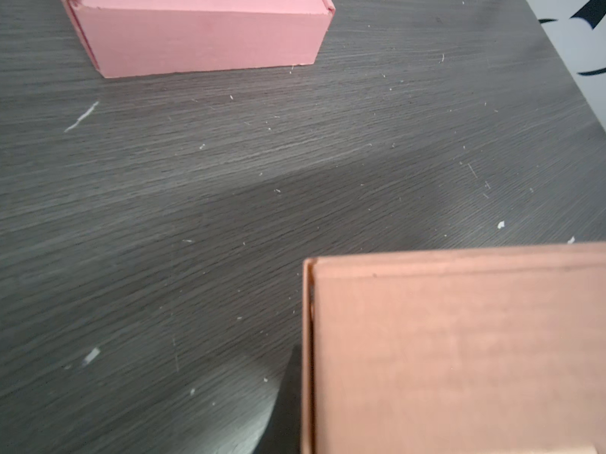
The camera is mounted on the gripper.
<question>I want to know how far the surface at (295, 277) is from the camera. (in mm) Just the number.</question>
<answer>161</answer>
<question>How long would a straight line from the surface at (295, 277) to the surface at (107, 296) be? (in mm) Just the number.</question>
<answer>96</answer>
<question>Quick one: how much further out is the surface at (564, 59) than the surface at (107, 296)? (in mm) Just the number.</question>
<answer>323</answer>
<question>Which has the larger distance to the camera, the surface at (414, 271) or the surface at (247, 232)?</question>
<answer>surface at (247, 232)</answer>
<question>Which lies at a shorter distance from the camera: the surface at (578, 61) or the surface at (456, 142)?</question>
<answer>surface at (456, 142)</answer>
